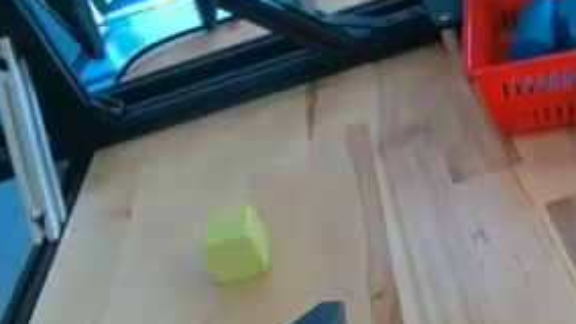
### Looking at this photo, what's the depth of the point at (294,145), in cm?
Roughly 48.3cm.

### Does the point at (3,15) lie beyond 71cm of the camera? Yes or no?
No.

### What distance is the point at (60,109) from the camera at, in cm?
Roughly 56.4cm.

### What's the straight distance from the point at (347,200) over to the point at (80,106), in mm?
Roughly 260mm.

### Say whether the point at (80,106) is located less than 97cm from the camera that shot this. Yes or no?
Yes.

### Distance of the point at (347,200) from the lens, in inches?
Roughly 16.1in.

